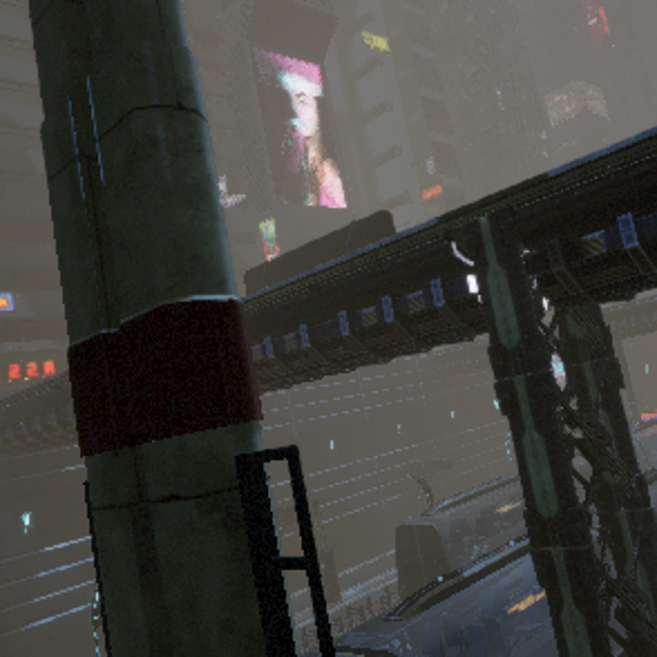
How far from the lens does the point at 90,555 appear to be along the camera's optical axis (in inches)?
1335

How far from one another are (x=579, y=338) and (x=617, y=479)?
290cm

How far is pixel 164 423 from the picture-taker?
249 inches

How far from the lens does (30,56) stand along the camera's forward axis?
1885 inches

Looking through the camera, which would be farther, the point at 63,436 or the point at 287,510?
the point at 287,510

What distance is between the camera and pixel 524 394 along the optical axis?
1254 centimetres

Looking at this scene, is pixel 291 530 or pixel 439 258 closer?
pixel 439 258

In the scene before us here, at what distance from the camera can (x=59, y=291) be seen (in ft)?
150

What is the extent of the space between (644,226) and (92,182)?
7.94 metres

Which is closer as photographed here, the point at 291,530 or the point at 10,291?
the point at 291,530

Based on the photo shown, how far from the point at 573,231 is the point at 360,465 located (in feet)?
116

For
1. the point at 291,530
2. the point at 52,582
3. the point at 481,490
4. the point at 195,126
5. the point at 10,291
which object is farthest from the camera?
the point at 10,291

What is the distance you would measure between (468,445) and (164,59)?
49128mm

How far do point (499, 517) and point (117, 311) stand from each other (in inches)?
960

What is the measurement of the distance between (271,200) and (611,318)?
30.6m

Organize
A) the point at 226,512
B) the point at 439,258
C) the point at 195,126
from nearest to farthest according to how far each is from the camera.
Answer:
the point at 226,512 < the point at 195,126 < the point at 439,258

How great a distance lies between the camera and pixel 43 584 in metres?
32.4

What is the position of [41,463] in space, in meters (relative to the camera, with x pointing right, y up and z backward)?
(-12.29, -5.82, -33.32)

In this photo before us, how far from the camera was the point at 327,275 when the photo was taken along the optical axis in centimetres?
1619

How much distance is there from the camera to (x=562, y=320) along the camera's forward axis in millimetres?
14537

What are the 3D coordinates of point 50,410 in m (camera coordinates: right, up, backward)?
(-9.92, -2.89, -27.64)

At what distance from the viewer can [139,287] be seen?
6.57 meters

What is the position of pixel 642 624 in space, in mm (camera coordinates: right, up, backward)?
(5694, -5299, -12496)
